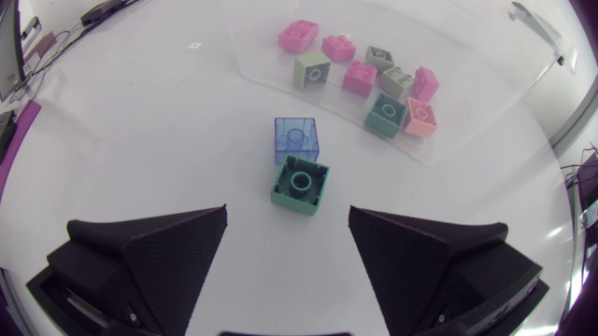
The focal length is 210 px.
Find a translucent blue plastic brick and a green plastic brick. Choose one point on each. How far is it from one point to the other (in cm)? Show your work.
Translucent blue plastic brick: pixel (298, 140), depth ≈ 15.4 cm
Green plastic brick: pixel (301, 187), depth ≈ 14.6 cm
Offset across the image ≈ 3.3 cm
Depth offset = 15.4 - 14.6 = 0.8 cm
Distance = √(offset across the image² + depth offset²) = √(3.3² + 0.8²) = 3.4 cm
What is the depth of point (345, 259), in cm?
13.3
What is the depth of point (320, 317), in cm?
11.1
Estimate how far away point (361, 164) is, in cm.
17.2
